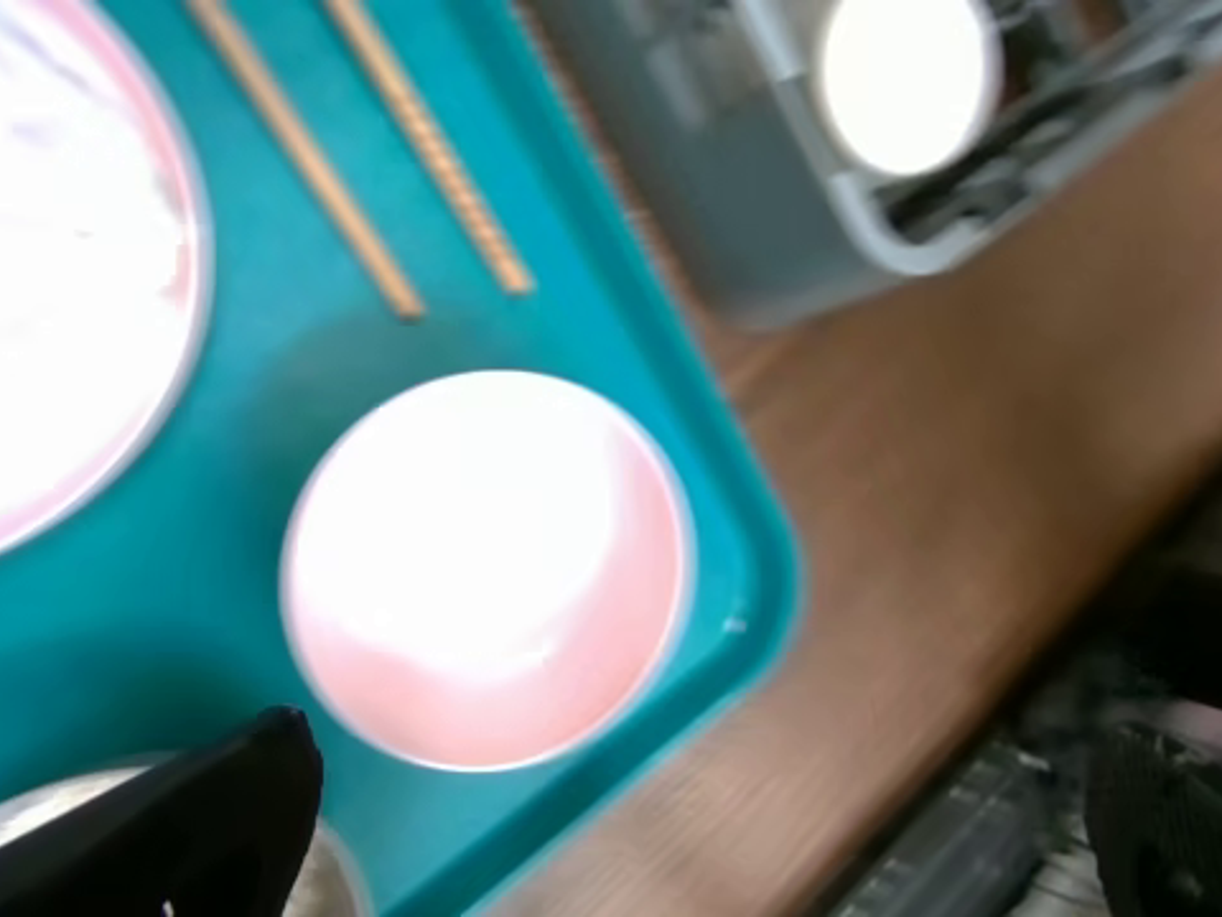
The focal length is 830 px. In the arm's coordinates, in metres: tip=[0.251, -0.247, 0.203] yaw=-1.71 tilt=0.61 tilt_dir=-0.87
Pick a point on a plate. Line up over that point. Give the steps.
Plate: pixel (47, 189)
Going straight down, the gripper lands at: (447, 551)
Offset right in the image ≈ -0.111 m
Offset up in the image ≈ 0.107 m
Image right, in the arm's axes = (cos(yaw), sin(yaw)) = (cos(-1.71), sin(-1.71)) = (-0.139, -0.990)
Image up, in the arm's axes = (-sin(yaw), cos(yaw)) = (0.990, -0.139)
Move = offset right × image right + offset up × image up = -0.111 × (-0.139, -0.990) + 0.107 × (0.990, -0.139) = (0.121, 0.095) m
New position = tip + move = (0.251, -0.247) + (0.121, 0.095) = (0.372, -0.152) m
Distance to move = √(0.121² + 0.095²) = 0.154 m
Lined up to begin with (within 0.02 m)? 0.154 ≥ 0.02, so no
